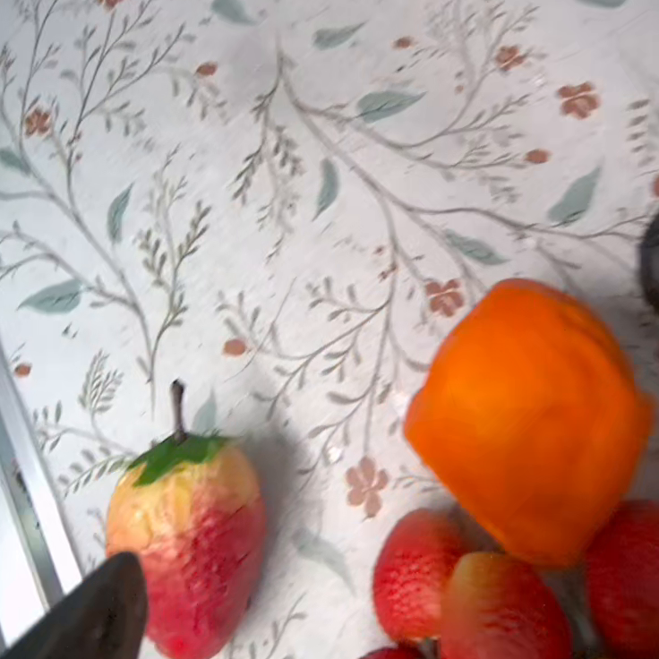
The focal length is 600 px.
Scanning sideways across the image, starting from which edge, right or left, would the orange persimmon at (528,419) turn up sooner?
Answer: right
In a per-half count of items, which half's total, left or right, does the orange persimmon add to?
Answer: right
